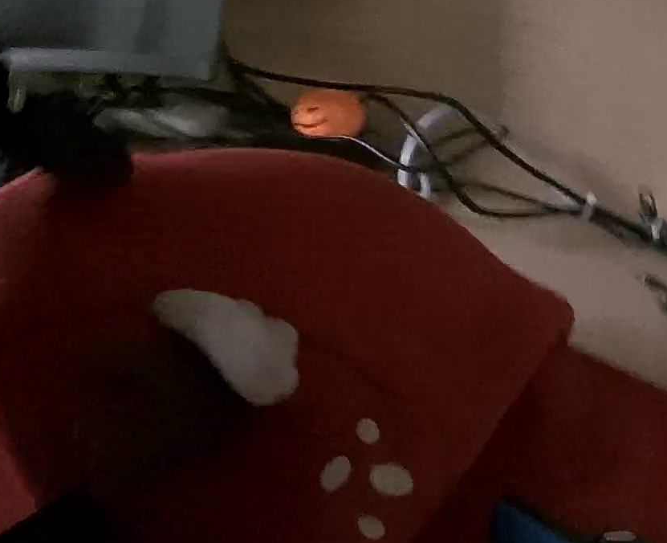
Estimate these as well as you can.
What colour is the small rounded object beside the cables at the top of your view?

orange

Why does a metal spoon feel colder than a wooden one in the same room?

Metal conducts heat away from your skin faster than wood does.

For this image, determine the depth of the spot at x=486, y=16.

43.6 cm

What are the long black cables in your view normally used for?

They are normally used to carry electrical power or data between devices.

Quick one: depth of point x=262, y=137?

48.7 cm

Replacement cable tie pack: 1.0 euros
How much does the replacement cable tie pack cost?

1.0 euros

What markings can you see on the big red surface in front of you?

pale rounded spots and a larger blotch

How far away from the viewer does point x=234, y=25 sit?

49.8 cm

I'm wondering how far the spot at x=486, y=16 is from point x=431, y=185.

14.5 cm

